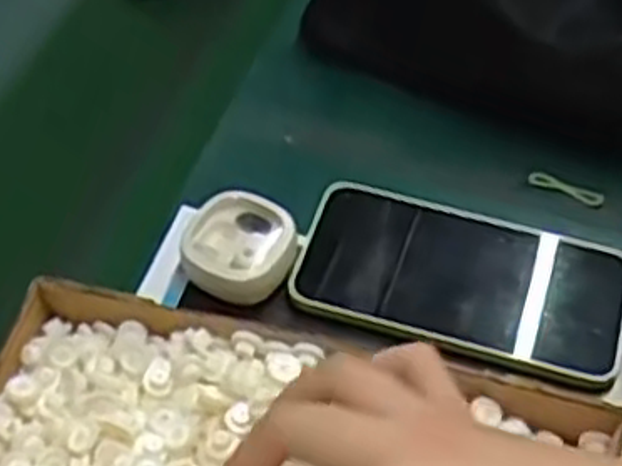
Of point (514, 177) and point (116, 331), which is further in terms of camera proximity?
point (514, 177)

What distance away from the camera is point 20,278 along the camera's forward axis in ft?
2.515

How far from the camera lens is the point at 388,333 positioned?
47.5cm

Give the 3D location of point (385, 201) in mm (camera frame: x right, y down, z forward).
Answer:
(38, -16, 513)

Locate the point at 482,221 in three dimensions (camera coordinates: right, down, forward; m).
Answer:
(0.087, -0.006, 0.506)

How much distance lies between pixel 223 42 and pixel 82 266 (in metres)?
0.209

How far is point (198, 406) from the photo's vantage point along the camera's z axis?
0.411 metres

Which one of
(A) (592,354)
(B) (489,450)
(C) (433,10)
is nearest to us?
(B) (489,450)

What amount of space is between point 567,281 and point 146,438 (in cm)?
21.4

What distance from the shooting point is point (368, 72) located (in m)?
0.581

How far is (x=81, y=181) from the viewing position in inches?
29.58

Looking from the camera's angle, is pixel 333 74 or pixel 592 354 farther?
pixel 333 74

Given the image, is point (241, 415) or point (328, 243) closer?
point (241, 415)

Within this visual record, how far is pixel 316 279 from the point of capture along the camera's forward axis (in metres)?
0.482

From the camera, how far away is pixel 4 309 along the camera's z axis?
2.523 ft

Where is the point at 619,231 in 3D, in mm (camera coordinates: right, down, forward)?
(159, -1, 511)

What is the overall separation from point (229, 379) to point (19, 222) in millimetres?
389

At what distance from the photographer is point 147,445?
399 mm

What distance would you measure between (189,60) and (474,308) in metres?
0.326

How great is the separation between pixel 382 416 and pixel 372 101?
0.872 feet

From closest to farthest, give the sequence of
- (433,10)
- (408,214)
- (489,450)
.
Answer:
(489,450)
(408,214)
(433,10)

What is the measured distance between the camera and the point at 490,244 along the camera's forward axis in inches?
19.58

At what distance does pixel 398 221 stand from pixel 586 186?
0.104 metres
